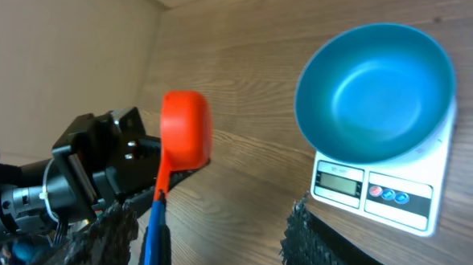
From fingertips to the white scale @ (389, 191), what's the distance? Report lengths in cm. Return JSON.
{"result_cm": 33.0}
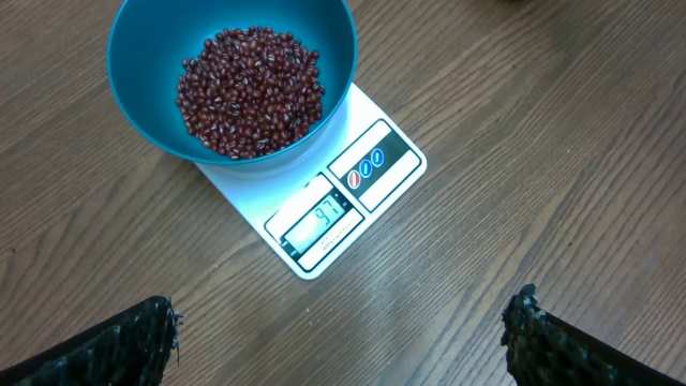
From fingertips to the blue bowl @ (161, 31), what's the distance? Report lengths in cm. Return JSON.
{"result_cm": 27.4}
